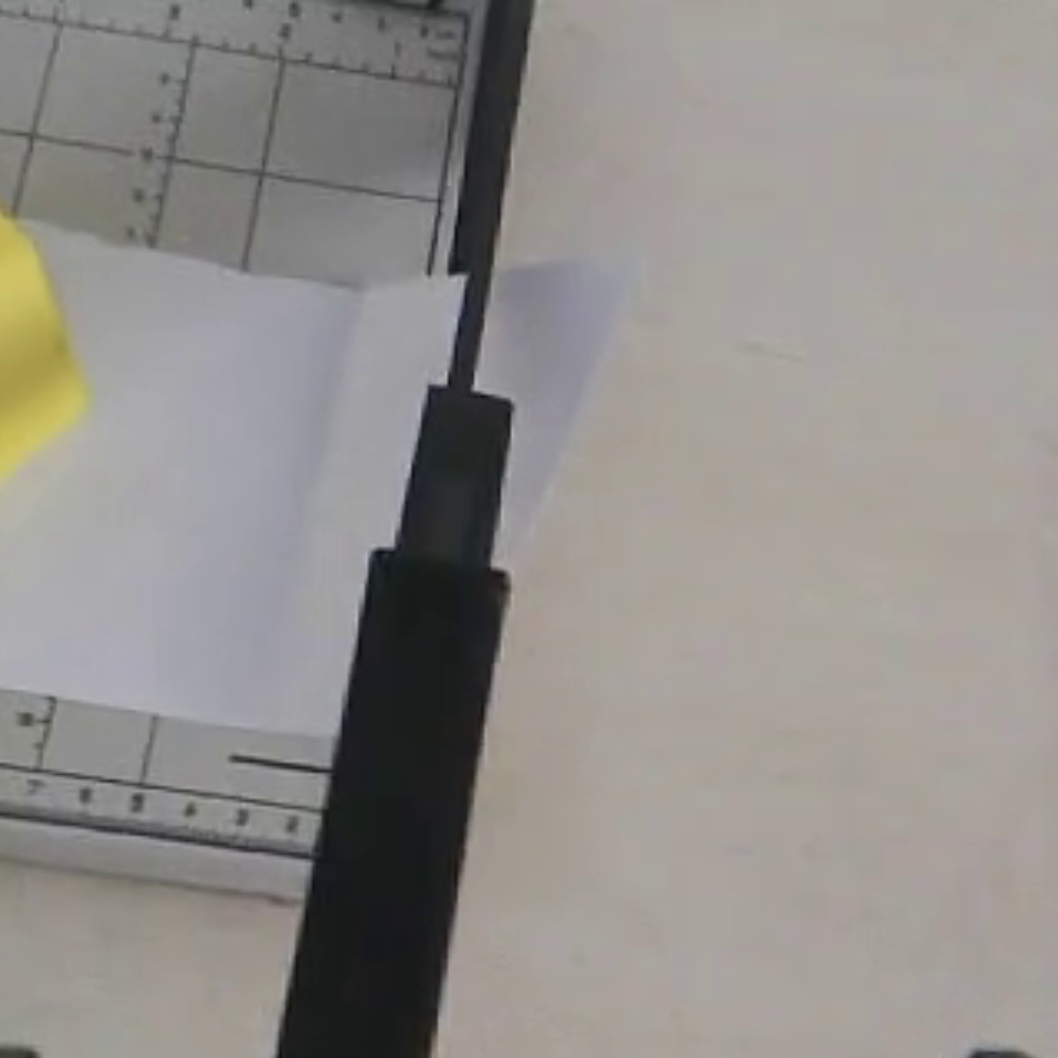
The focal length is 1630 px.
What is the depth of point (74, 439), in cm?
33.9
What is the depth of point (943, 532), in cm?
39.2
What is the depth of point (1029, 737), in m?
0.377
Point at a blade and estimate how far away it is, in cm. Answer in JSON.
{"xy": [373, 993], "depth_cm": 19.4}
